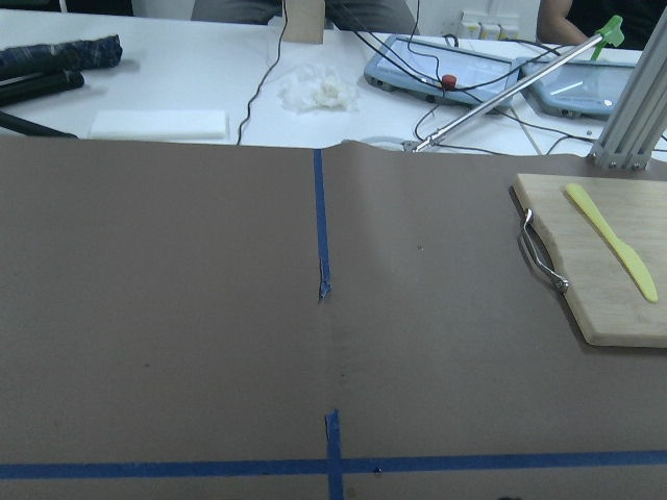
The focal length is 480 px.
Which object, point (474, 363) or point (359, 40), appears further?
point (359, 40)

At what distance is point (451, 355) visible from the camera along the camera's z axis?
0.409 metres

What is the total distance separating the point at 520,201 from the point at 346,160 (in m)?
0.212

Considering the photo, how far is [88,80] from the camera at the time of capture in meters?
0.908

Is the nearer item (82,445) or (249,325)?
(82,445)

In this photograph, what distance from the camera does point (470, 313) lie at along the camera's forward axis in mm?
445

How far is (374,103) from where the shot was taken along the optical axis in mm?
933

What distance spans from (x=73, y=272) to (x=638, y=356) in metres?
0.511

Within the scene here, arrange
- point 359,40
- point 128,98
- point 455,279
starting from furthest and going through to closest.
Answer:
point 359,40, point 128,98, point 455,279

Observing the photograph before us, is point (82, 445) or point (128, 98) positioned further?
point (128, 98)

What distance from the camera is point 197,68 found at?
98.2cm

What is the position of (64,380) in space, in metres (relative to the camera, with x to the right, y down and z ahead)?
(-0.204, 0.097, 0.366)

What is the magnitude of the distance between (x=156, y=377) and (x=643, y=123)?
0.610 metres

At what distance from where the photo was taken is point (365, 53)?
1093 millimetres

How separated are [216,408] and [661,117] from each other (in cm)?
60.0

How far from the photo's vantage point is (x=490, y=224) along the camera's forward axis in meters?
0.538

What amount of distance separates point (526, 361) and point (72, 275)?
0.409m

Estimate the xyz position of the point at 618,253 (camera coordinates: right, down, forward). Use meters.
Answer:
(0.287, 0.001, 0.488)

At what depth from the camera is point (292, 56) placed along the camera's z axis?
1055mm

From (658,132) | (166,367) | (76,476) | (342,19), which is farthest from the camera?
(342,19)

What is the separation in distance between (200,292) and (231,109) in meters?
0.533

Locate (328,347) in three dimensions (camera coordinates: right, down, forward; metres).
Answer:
(-0.004, 0.079, 0.406)

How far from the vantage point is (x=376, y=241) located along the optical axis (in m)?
0.504
